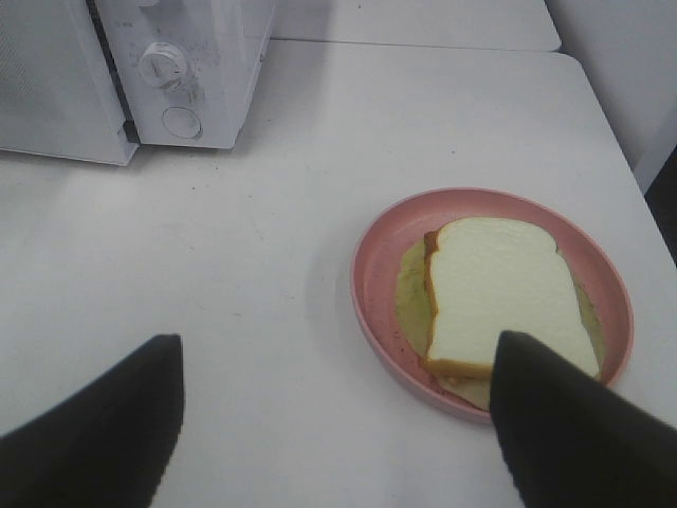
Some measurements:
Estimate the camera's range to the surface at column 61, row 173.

about 52.2 centimetres

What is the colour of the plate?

The plate is pink.

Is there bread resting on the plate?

Yes, there is.

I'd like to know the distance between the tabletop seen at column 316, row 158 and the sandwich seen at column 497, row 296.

about 25.0 centimetres

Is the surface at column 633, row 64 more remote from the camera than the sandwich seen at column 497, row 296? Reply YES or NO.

YES

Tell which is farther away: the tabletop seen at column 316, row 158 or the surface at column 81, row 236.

the tabletop seen at column 316, row 158

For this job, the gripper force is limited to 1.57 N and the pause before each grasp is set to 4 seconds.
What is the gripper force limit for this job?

1.57 N

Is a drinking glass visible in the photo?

No, there is none.

